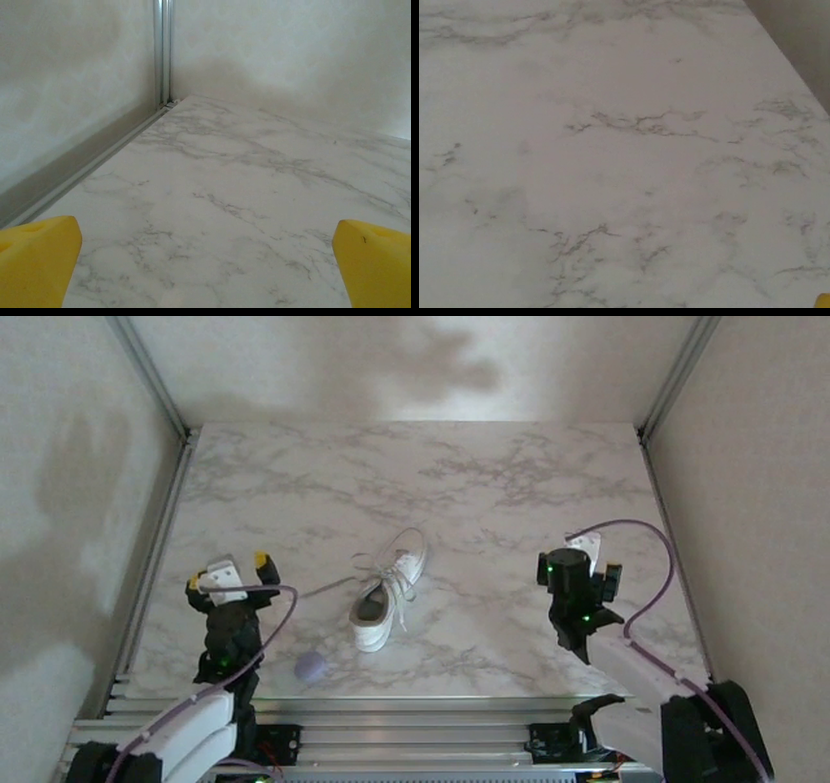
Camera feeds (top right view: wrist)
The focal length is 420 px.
What is the distance between the camera and the spot at 796,244?
A) 24.4 centimeters
B) 16.2 centimeters
A) 24.4 centimeters
What is the distance between the camera and the spot at 448,157?
A) 12.9 centimeters
B) 22.1 centimeters
B) 22.1 centimeters
What is the distance between the camera and the spot at 459,299?
A) 9.6 centimeters
B) 18.2 centimeters
B) 18.2 centimeters
What is the distance between the camera and the spot at 503,221?
A) 20.8 centimeters
B) 43.3 centimeters
C) 10.0 centimeters
A) 20.8 centimeters
What is the distance between the camera and the spot at 437,246?
A) 78.0 centimeters
B) 9.6 centimeters
C) 38.7 centimeters
D) 19.3 centimeters
D) 19.3 centimeters
What is the distance between the camera and the spot at 614,165?
A) 58.4 centimeters
B) 24.5 centimeters
C) 37.8 centimeters
D) 15.9 centimeters
B) 24.5 centimeters
